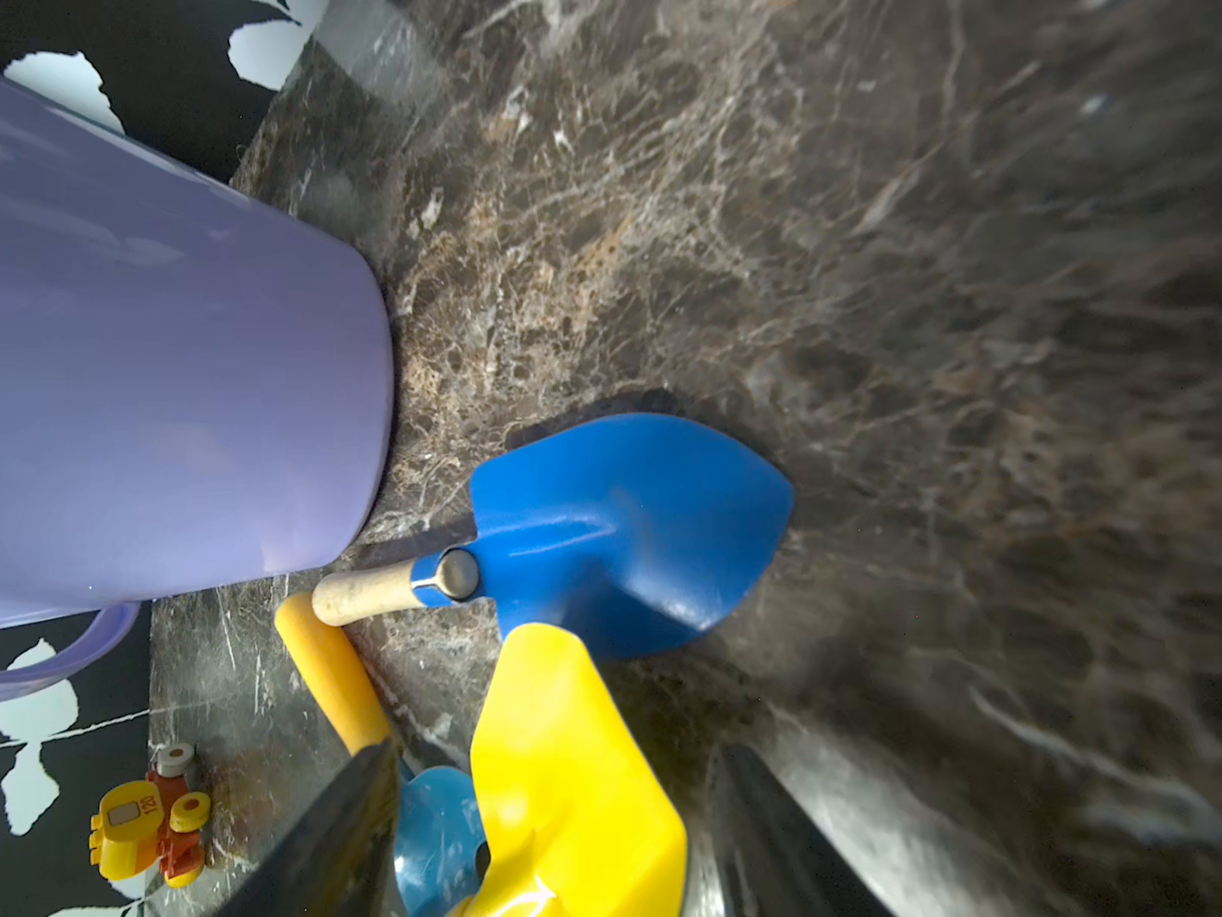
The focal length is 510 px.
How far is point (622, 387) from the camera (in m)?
0.144
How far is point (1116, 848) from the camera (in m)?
0.077
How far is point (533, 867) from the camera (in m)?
0.116
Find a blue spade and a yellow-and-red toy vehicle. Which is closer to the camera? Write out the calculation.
Blue spade: pixel (620, 525), depth ≈ 13.4 cm
Yellow-and-red toy vehicle: pixel (147, 819), depth ≈ 41.2 cm
Compare the depths: 13.4 < 41.2
Answer: blue spade
